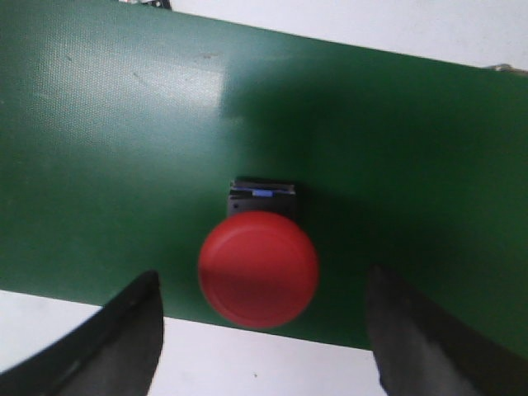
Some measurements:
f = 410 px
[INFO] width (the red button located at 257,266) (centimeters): 4.0
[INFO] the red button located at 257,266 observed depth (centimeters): 13.3
